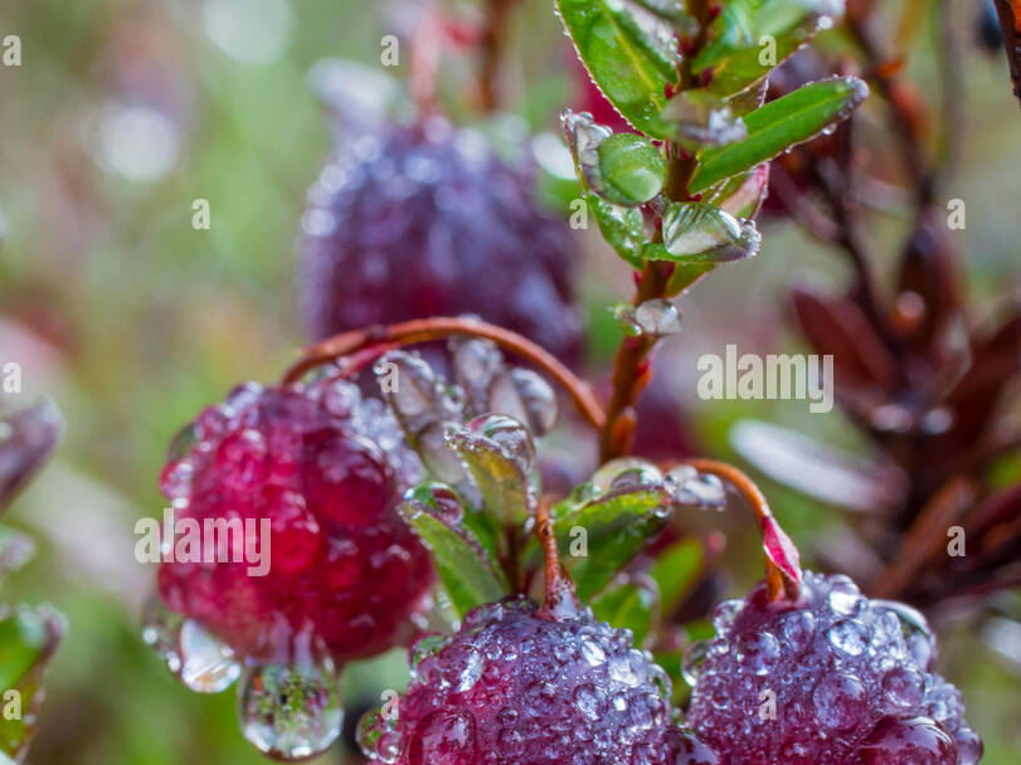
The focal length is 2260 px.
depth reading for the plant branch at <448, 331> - 97 millimeters.
